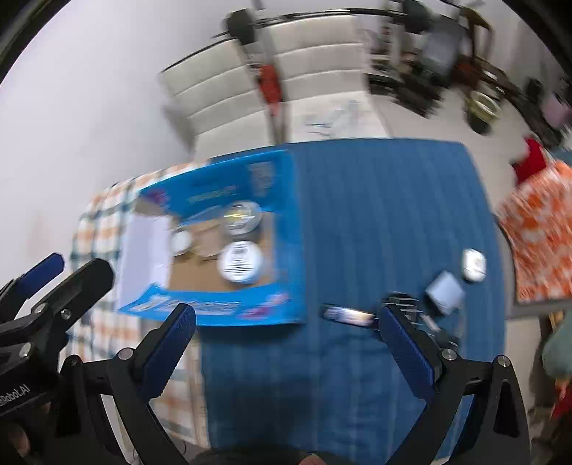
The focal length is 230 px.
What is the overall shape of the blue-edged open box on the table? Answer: Roughly rectangular
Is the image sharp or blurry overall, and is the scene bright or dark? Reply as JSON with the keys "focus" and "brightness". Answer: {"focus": "blurry", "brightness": "bright"}
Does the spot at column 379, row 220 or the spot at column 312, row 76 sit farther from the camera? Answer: the spot at column 312, row 76
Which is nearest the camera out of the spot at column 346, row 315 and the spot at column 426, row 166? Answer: the spot at column 346, row 315
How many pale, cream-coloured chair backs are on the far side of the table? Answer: There are two cream-coloured chair backs.
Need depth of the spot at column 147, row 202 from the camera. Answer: 40.3 centimetres
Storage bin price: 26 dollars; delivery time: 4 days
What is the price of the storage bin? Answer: 26 dollars
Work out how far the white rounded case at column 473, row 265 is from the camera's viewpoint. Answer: 28.9 centimetres
